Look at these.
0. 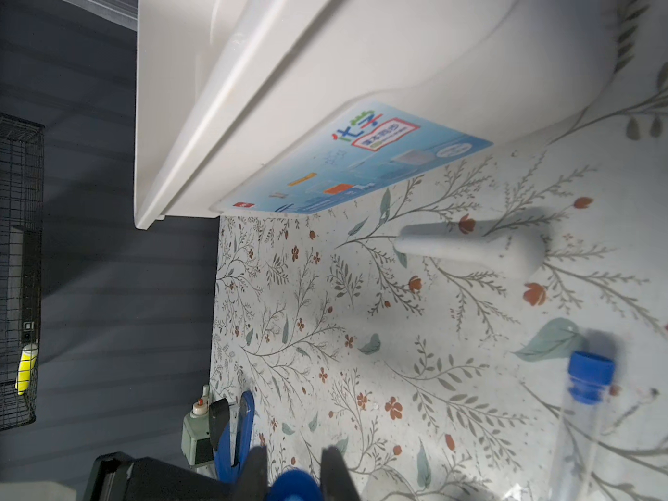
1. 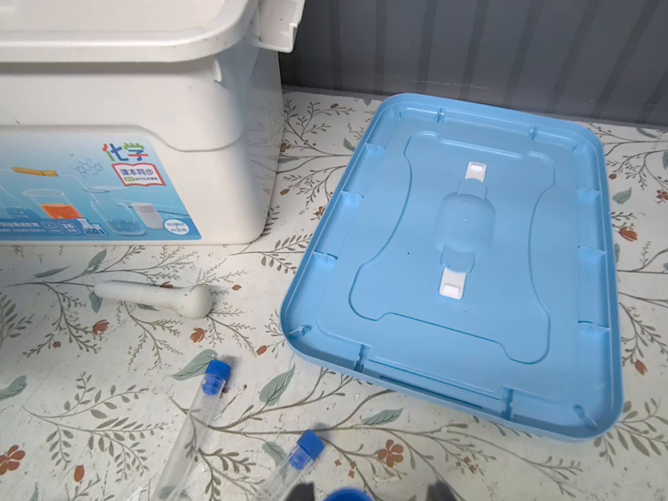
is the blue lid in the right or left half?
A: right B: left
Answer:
A
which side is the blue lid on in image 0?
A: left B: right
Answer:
B
